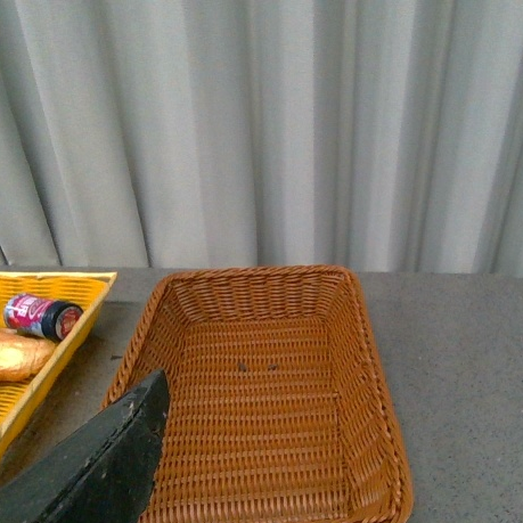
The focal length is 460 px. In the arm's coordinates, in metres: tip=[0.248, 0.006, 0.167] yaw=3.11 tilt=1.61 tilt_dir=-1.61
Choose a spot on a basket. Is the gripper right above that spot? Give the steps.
Basket: at (284, 450)
Spot straight below the gripper: below the image
Gap right in the image ~ -0.036 m
Gap up in the image ~ 0.204 m
Image right, in the arm's axes = (cos(yaw), sin(yaw)) = (cos(3.11), sin(3.11)) = (-1.000, 0.032)
Image up, in the arm's axes = (-sin(yaw), cos(yaw)) = (-0.032, -1.000)
Move = gap right * image right + gap up * image up = -0.036 * (-1.000, 0.032) + 0.204 * (-0.032, -1.000) = (0.029, -0.205) m
New position = tip + move = (0.248, 0.006) + (0.029, -0.205) = (0.277, -0.199) m
Distance to move = sqrt(0.029**2 + (-0.205)**2) = 0.207 m
Lined up (within 0.02 m)? 0.207 >= 0.02, so no
